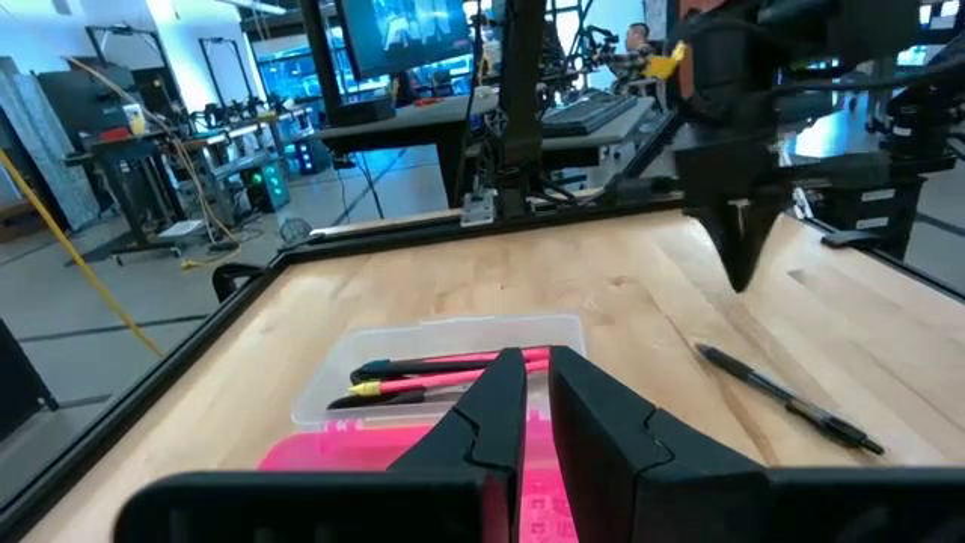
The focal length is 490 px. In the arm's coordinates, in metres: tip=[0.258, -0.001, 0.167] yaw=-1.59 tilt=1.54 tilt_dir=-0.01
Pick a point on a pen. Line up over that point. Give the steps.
Pen: at (792, 400)
Where the gripper would land: below the picture
Gap right in the picture: about 0.172 m
Gap up in the picture: about 0.179 m
Picture right, in the arm's axes = (cos(yaw), sin(yaw)) = (cos(-1.59), sin(-1.59)) = (-0.019, -1.000)
Picture up, in the arm's axes = (-sin(yaw), cos(yaw)) = (1.000, -0.019)
Move = gap right * picture right + gap up * picture up = 0.172 * (-0.019, -1.000) + 0.179 * (1.000, -0.019) = (0.176, -0.175) m
Target = tip + move = (0.258, -0.001) + (0.176, -0.175) = (0.434, -0.176) m
Distance to move = sqrt(0.176^2 + (-0.175)^2) = 0.248 m
Lined up before the move (within 0.02 m)? 0.248 >= 0.02, so no
